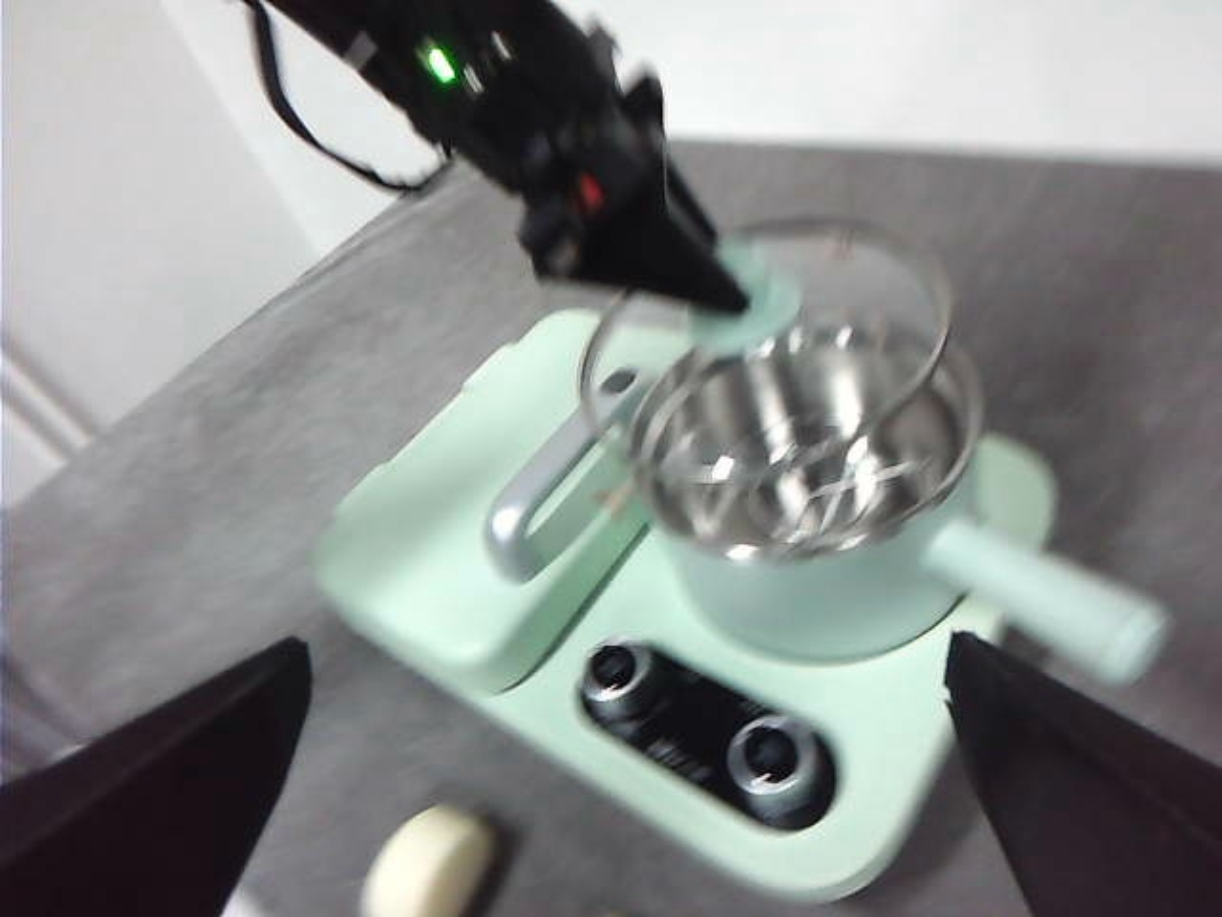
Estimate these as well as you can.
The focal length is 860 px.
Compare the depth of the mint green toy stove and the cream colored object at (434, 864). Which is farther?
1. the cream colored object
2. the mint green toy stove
1
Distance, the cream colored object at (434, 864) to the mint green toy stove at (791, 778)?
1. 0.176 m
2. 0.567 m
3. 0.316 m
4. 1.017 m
1
